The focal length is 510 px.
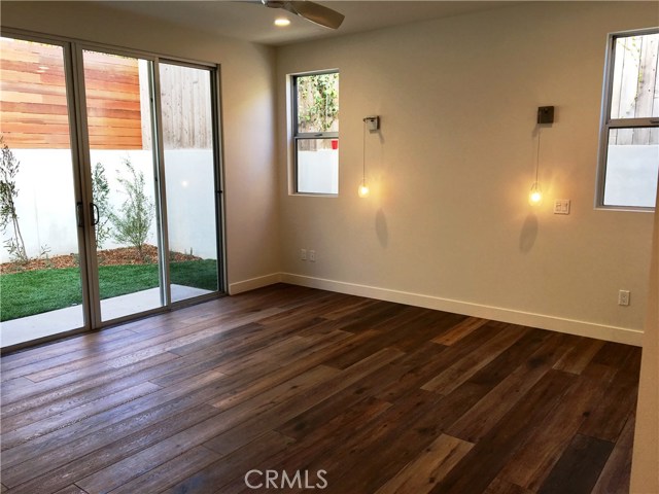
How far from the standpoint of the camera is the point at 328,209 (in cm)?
549

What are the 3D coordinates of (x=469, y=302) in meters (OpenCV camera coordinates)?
(1.29, 0.51, 4.68)

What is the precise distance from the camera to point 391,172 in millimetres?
4957

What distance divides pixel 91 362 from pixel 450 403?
2.48 m

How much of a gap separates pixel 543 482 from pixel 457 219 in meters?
2.70

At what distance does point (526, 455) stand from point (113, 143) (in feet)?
12.6

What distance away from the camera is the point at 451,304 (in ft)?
15.7

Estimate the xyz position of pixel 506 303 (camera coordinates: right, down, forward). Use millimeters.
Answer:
(1557, 495, 4473)

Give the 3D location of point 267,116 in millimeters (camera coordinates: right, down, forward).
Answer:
(-688, -1439, 5605)

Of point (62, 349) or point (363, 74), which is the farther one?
point (363, 74)

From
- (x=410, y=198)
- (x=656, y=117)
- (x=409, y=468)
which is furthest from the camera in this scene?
(x=410, y=198)

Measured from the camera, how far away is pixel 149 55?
4.47 meters

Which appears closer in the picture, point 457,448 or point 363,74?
point 457,448

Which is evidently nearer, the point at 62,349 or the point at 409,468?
the point at 409,468

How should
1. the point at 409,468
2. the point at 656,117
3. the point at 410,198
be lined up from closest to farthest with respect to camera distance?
the point at 409,468 → the point at 656,117 → the point at 410,198

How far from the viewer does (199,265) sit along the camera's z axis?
207 inches

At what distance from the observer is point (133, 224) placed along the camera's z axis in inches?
179

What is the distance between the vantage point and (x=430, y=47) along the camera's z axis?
4.55 metres

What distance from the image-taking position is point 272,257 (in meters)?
5.94

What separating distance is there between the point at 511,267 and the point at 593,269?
64cm

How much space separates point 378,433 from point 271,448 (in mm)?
563

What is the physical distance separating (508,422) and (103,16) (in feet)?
13.7

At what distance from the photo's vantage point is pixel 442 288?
482cm
